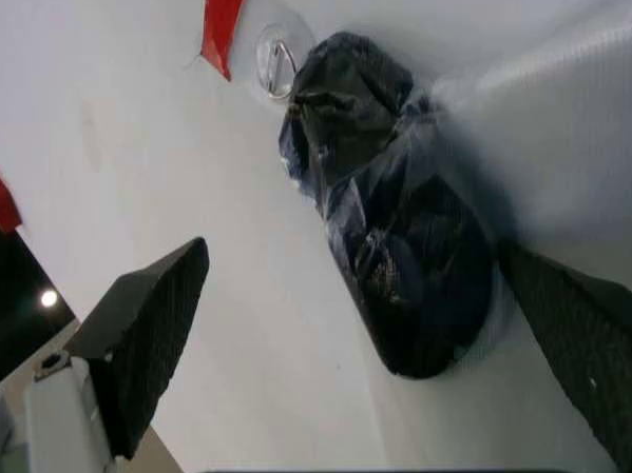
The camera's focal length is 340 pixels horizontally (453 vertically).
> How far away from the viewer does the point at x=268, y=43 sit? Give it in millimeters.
173 mm
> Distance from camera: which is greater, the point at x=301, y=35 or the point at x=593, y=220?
the point at x=301, y=35
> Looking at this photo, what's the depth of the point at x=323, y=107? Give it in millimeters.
138 mm
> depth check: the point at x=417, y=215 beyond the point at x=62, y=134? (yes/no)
no
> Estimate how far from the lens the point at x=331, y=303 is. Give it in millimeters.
219 mm
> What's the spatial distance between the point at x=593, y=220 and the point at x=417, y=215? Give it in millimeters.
49 mm
